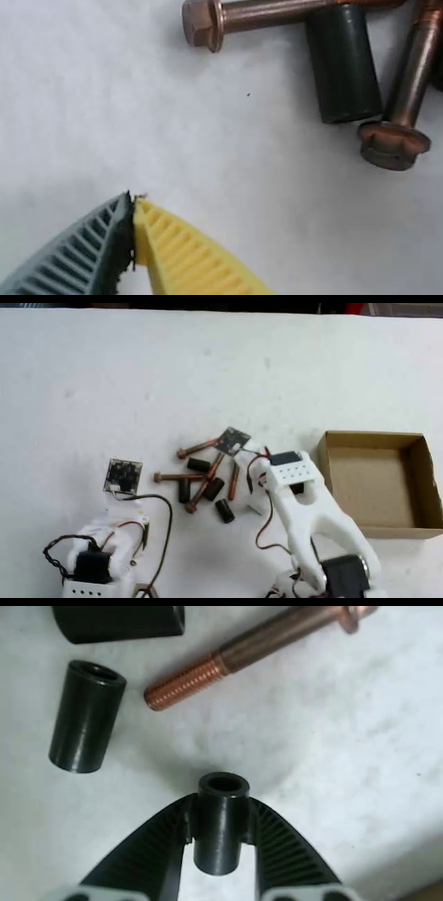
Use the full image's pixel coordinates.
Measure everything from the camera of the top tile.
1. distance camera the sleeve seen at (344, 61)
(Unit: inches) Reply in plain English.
The sleeve seen at (344, 61) sits 6 in from the camera.
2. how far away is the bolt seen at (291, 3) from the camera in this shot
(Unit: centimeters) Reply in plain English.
The bolt seen at (291, 3) lies at roughly 15 cm from the camera.
